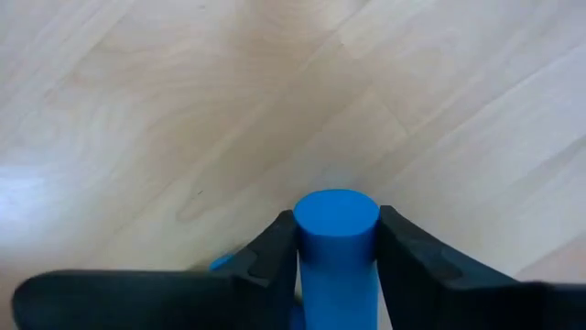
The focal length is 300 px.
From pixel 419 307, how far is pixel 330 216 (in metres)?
0.037

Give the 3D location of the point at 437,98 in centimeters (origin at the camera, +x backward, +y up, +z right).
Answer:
(-10.9, 2.6, 5.2)

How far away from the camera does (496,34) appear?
0.101m

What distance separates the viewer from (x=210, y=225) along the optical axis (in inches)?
4.84

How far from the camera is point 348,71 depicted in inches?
4.03

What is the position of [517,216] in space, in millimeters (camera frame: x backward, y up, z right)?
(-136, -23, 103)

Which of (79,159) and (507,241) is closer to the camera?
(79,159)

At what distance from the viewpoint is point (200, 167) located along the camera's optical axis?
112 millimetres

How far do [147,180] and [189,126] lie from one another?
28 millimetres

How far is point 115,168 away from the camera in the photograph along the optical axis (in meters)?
0.109

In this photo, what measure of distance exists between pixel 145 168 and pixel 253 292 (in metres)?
0.088

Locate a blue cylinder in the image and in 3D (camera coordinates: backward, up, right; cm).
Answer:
[336, 247], at (-8.9, -2.4, 1.2)

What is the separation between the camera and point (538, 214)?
136 mm

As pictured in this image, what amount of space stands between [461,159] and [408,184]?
24mm

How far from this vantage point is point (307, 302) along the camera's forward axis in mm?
106

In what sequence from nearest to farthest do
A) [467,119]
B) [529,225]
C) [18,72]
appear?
1. [18,72]
2. [467,119]
3. [529,225]

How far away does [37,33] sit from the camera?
0.090 meters

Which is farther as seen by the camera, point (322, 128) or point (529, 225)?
point (529, 225)
